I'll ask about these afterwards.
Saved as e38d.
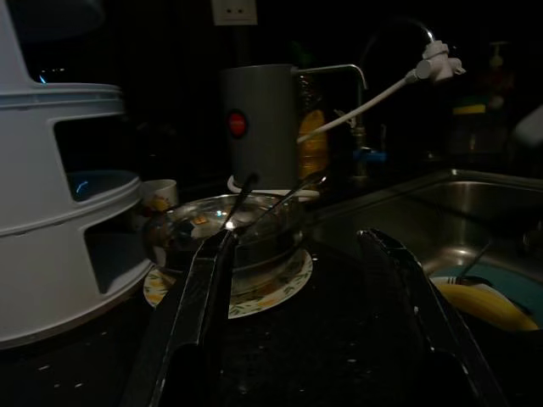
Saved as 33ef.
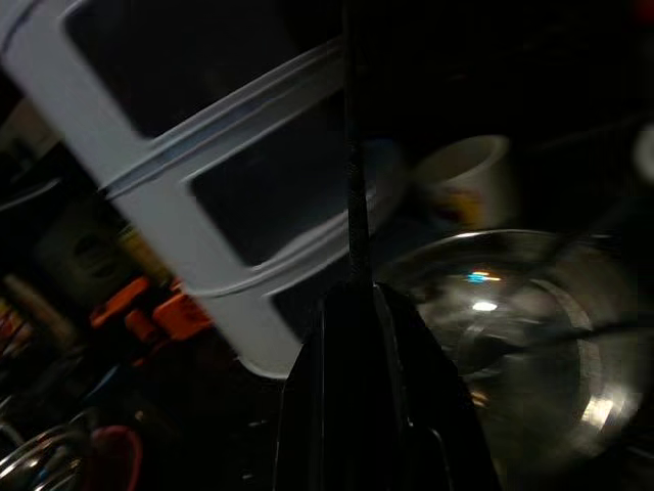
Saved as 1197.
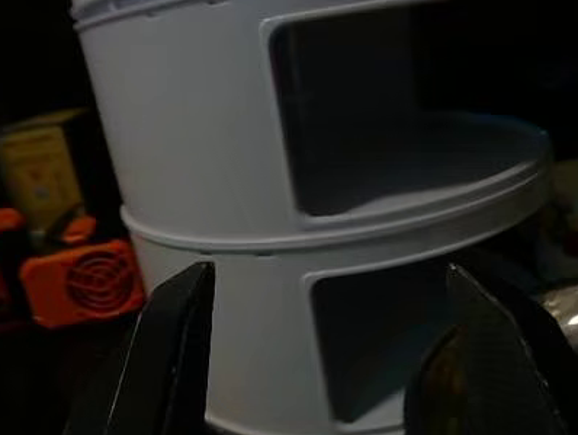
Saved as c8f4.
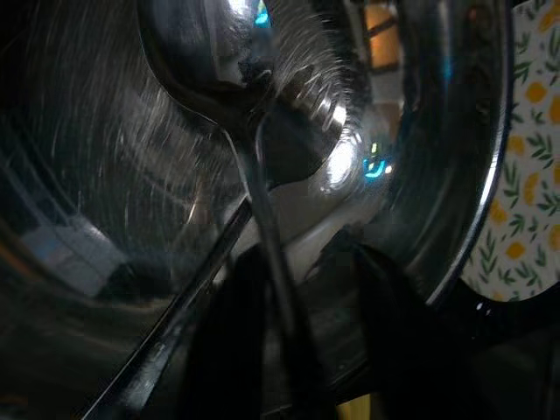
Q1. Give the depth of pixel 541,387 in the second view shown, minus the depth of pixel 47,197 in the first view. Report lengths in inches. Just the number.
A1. -3

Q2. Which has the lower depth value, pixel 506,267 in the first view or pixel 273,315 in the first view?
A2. pixel 273,315 in the first view

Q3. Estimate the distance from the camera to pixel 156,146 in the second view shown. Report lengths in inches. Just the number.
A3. 10

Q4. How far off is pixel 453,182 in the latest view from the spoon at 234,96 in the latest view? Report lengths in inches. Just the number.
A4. 4

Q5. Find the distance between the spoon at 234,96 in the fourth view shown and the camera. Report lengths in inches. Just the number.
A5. 5

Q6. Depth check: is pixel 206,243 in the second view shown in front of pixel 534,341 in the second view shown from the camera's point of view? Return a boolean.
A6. false

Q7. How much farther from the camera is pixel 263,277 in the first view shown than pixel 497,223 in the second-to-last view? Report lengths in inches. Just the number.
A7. 4

